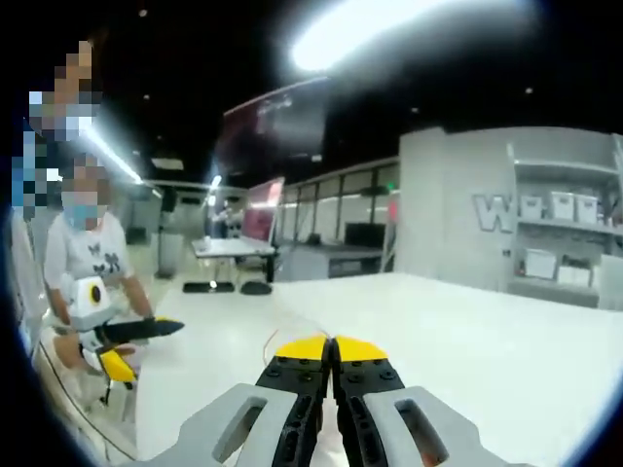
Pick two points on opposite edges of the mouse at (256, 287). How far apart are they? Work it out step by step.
Physical span ≈ 9.8 cm
Endpoints: (240, 287), (272, 287)
Span in pixels = 272 - 240 = 32 px
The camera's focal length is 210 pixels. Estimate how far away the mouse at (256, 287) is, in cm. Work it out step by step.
Distance from the camera = focal length * physical span / span in pixels = 210 * 9.8 / 32 = 64.3 cm
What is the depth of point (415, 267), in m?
2.671
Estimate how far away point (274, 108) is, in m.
0.664
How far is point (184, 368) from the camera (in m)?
0.206
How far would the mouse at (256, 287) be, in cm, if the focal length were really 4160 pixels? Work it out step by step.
Distance from the camera = focal length * physical span / span in pixels = 4160 * 9.8 / 32 = 1274.0 cm
